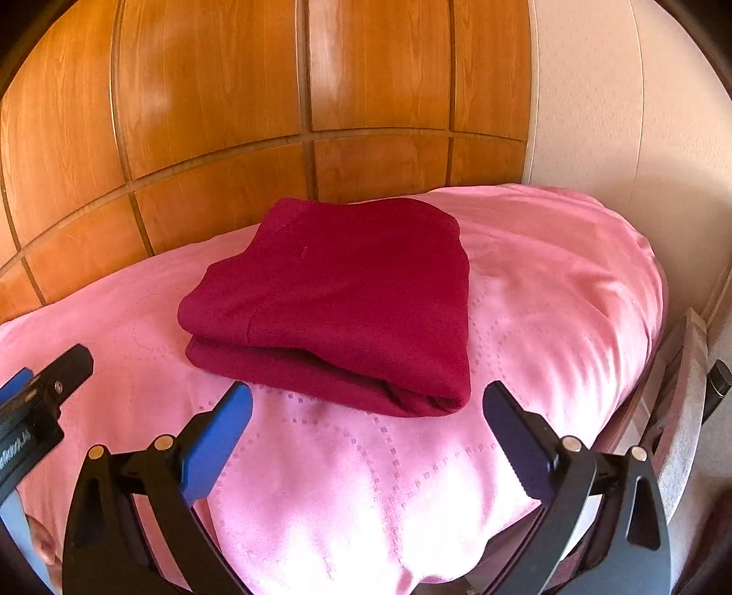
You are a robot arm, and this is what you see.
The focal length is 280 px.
Of point x=423, y=453 and point x=205, y=89, the one in front from the camera's view is point x=423, y=453.
In camera coordinates, point x=161, y=127 has a depth of 13 inches.
From the camera's viewpoint, the farther of point x=459, y=353 and point x=173, y=373 is point x=173, y=373.
Point x=416, y=443 sits 6 inches from the camera.
From where the picture was taken, point x=193, y=321 is about 7 inches away.
